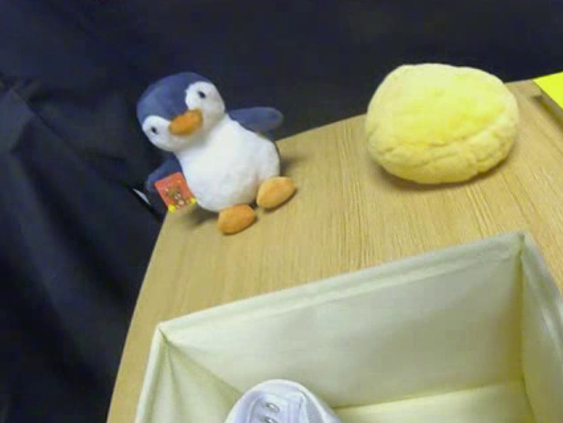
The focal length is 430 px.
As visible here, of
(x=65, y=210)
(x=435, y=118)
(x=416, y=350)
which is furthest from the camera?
(x=65, y=210)

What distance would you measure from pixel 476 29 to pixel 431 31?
69 millimetres

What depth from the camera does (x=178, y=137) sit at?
1.553 feet

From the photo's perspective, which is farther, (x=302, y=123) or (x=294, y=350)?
(x=302, y=123)

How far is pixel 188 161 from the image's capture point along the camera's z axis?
502 mm

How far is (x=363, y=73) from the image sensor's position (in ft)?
2.190

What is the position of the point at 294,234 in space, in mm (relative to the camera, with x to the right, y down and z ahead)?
(15, 28, 485)

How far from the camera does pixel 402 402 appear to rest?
0.253 m

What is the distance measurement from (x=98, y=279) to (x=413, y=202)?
2.368 feet

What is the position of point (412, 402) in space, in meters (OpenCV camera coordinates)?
(0.087, 0.141, 0.251)

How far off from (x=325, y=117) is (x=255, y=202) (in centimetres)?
28.4

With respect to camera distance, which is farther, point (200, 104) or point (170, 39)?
point (170, 39)

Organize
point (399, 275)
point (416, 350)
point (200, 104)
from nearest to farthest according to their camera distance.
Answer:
point (399, 275)
point (416, 350)
point (200, 104)

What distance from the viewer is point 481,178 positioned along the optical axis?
42.3 centimetres

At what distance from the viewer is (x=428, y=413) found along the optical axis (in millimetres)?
240

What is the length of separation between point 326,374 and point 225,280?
0.878 ft

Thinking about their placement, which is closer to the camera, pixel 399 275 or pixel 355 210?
pixel 399 275

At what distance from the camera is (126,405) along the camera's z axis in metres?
0.422

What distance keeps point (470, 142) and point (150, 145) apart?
0.634 meters

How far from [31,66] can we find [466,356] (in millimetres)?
880

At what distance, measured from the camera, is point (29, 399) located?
0.663 metres

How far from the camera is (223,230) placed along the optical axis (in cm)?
52.9

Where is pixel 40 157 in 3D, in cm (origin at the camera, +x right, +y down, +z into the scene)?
(-47.3, -15.2, 77.3)
